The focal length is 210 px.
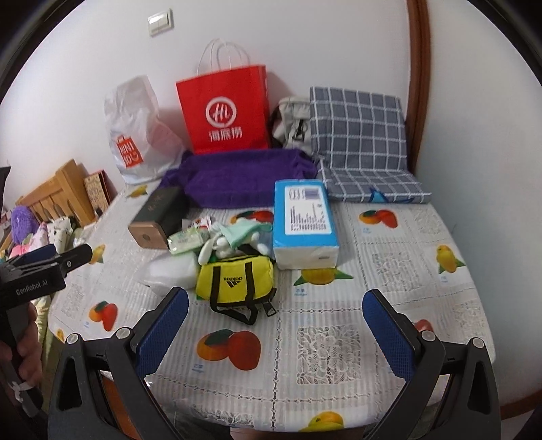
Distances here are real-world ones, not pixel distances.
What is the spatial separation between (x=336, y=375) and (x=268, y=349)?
3.52 inches

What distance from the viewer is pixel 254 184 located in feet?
1.555

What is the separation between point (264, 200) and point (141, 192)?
390 mm

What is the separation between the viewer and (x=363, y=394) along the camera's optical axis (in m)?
0.169

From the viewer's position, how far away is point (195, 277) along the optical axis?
27.6cm

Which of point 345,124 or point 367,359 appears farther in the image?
point 345,124

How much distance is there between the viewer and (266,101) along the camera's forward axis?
50.3cm

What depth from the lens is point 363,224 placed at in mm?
363

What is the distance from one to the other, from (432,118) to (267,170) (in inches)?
21.83

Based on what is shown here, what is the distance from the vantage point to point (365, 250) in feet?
1.059

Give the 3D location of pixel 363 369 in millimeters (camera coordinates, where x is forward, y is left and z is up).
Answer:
(192, -106, -167)

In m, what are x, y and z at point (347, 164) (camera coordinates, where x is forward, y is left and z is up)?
(0.485, -0.181, 0.166)

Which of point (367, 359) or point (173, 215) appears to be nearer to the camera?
point (367, 359)

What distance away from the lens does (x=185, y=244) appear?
290mm

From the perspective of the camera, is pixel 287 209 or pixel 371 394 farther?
pixel 287 209

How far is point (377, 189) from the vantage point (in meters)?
0.403

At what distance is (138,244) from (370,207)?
18.85 inches

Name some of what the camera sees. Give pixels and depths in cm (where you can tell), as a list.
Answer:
- light switch [161, 22]
- table [389, 244]: 32.7 cm
- worktop [338, 338]: 22.7 cm
- red paper bag [225, 112]: 47.5 cm
- white plastic shopping bag [135, 135]: 42.1 cm
- yellow bag [236, 279]: 27.7 cm
